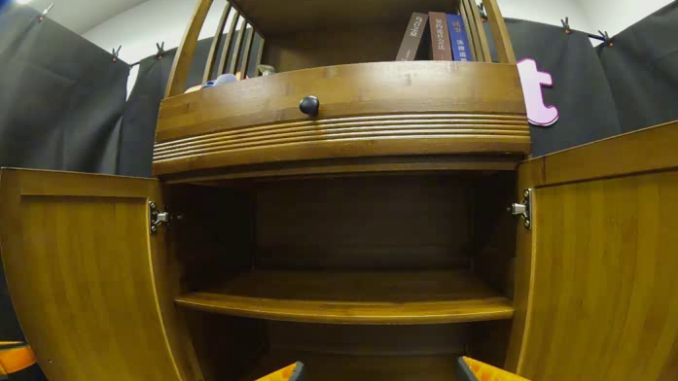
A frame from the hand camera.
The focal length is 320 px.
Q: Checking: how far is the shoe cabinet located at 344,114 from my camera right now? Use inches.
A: 15.2
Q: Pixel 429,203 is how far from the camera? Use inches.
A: 29.5
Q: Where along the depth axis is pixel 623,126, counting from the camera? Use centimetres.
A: 78.5
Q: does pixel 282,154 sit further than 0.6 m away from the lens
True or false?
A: False.
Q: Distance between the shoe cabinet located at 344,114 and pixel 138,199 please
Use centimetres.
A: 32.9
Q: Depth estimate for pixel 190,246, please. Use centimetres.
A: 51.4
